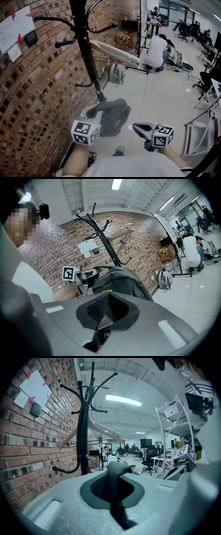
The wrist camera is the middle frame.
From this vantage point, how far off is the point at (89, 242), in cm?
about 80.6 centimetres
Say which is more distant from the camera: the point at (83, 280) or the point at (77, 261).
the point at (77, 261)
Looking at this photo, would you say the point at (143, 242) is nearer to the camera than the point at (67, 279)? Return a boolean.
false
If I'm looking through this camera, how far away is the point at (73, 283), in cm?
about 22.3 centimetres
